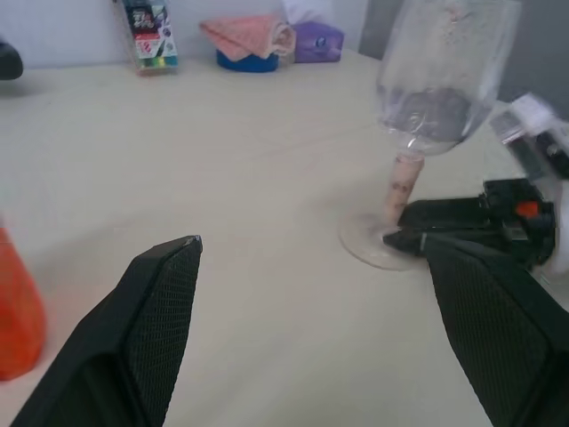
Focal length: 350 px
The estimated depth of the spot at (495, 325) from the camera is 2.8 in.
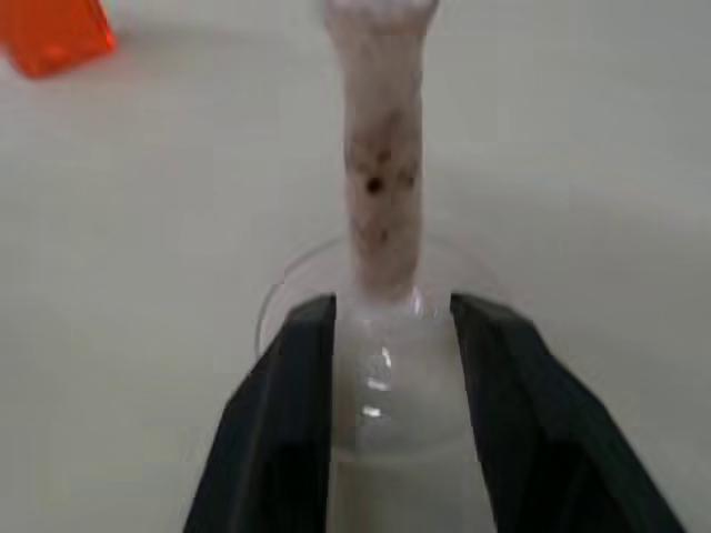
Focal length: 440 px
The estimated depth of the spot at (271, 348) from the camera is 2.9 in.
